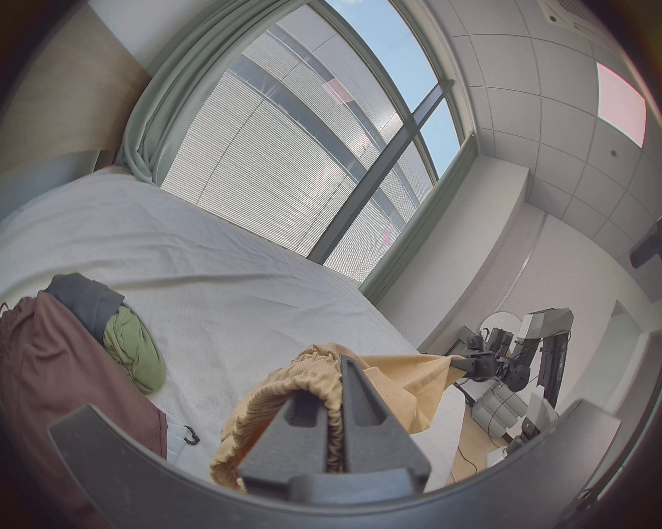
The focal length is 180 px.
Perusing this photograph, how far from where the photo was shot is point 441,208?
2004 mm

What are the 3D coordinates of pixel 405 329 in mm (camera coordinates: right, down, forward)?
(909, 774, 1977)

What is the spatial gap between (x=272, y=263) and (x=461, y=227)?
222.9cm

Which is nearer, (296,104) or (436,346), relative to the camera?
(296,104)

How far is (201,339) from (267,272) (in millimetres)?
469

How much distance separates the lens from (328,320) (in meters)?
0.735

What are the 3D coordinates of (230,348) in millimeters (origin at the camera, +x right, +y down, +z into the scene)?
(-213, 179, 332)

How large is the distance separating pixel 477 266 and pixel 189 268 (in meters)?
2.418

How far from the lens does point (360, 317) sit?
1006 mm

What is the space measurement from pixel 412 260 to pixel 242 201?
201.5cm

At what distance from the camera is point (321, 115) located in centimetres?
101.9

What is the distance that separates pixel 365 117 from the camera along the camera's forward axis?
118.5 cm

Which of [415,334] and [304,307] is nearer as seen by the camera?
[304,307]

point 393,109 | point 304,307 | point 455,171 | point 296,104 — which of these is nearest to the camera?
point 304,307

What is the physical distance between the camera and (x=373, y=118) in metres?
1.221

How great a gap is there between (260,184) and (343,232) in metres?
0.792

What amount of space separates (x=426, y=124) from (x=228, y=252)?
2.219 m

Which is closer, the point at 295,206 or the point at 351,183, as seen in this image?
the point at 295,206

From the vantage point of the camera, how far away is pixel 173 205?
0.655m

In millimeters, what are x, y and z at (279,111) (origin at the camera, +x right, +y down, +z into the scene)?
(-316, -954, 879)

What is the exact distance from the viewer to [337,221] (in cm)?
156.1

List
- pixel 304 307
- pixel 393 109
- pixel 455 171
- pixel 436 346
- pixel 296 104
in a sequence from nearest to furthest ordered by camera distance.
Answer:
pixel 304 307
pixel 296 104
pixel 393 109
pixel 455 171
pixel 436 346

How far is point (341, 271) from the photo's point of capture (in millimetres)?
1830
